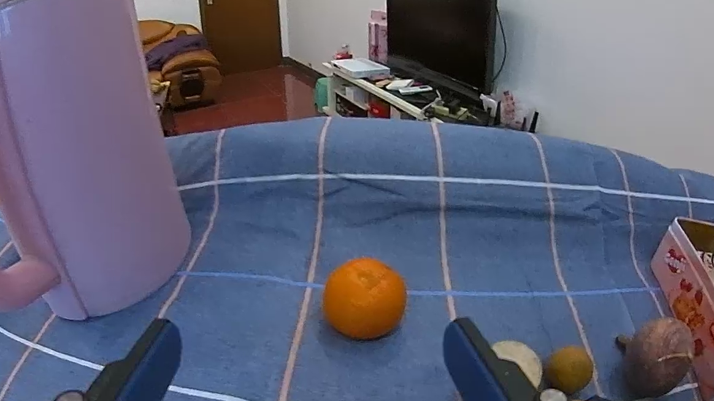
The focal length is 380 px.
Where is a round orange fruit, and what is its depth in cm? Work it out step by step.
Location: (364, 301)
Endpoints: (327, 281), (401, 318)
Apparent size = √((401 - 327)² + (318 - 281)²) = 83 px
Actual size ≈ 4.5 cm
Distance = focal length × actual size / apparent size = 380 × 4.5 / 83 = 20.6 cm
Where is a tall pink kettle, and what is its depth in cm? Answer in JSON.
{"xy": [43, 56], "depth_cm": 13.7}
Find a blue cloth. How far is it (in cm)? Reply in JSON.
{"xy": [541, 224], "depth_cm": 24.4}
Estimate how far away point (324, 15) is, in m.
2.86
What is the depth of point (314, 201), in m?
0.28
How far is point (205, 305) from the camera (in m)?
0.23
